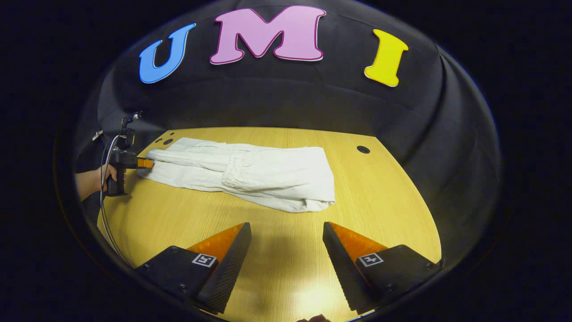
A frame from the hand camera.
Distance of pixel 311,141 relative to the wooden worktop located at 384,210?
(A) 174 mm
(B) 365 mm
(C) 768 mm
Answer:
B
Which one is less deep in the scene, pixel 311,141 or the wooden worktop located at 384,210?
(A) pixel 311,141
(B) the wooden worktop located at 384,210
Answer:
B
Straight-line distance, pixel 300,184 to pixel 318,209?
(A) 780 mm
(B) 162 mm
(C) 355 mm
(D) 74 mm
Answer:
D
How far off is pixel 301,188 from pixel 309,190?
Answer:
18 mm
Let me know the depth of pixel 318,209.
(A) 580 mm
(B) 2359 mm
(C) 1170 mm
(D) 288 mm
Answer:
D
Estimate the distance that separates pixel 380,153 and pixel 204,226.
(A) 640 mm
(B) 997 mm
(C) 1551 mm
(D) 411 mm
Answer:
A
